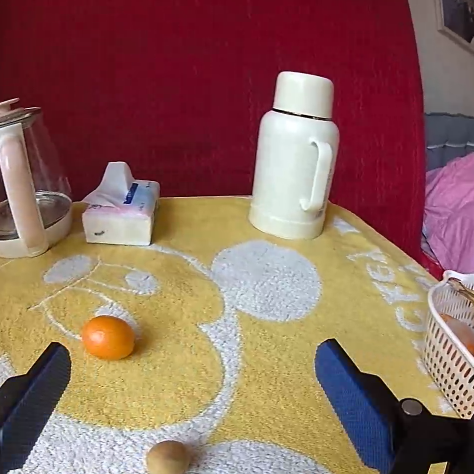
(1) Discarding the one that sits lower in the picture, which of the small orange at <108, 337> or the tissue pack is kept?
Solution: The tissue pack.
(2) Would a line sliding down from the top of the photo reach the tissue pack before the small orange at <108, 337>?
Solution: Yes.
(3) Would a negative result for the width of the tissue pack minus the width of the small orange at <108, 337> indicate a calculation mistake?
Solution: Yes.
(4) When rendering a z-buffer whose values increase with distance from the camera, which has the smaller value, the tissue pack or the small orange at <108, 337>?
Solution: The small orange.
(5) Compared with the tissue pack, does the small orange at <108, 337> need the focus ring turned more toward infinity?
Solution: No.
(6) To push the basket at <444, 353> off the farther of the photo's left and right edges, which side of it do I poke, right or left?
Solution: Right.
